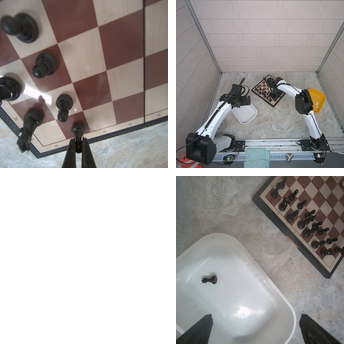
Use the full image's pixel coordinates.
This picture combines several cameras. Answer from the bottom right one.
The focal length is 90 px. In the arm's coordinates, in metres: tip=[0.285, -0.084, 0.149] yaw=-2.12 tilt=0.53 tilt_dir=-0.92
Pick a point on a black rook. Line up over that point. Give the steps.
Black rook: pixel (210, 279)
Spot straight below the gripper: (243, 289)
Gap right in the picture: about -0.074 m
Gap up in the picture: about 0.024 m
Picture right, in the arm's axes = (cos(yaw), sin(yaw)) = (cos(-2.12), sin(-2.12)) = (-0.522, -0.853)
Picture up, in the arm's axes = (-sin(yaw), cos(yaw)) = (0.853, -0.522)
Move = gap right * picture right + gap up * picture up = -0.074 * (-0.522, -0.853) + 0.024 * (0.853, -0.522) = (0.059, 0.051) m
New position = tip + move = (0.285, -0.084) + (0.059, 0.051) = (0.344, -0.033) m
Distance to move = sqrt(0.059^2 + 0.051^2) = 0.078 m
Lined up before moving (within 0.02 m)? 0.078 >= 0.02, so no
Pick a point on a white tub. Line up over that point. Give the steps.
White tub: pixel (292, 310)
Spot straight below the gripper: (243, 289)
Gap right in the picture: about 0.094 m
Gap up in the picture: about -0.031 m
Picture right, in the arm's axes = (cos(yaw), sin(yaw)) = (cos(-2.12), sin(-2.12)) = (-0.522, -0.853)
Picture up, in the arm's axes = (-sin(yaw), cos(yaw)) = (0.853, -0.522)
Move = gap right * picture right + gap up * picture up = 0.094 * (-0.522, -0.853) + (-0.031) * (0.853, -0.522) = (-0.076, -0.064) m
New position = tip + move = (0.285, -0.084) + (-0.076, -0.064) = (0.209, -0.148) m
Distance to move = sqrt((-0.076)^2 + (-0.064)^2) = 0.099 m
Lined up before moving (within 0.02 m)? 0.099 >= 0.02, so no
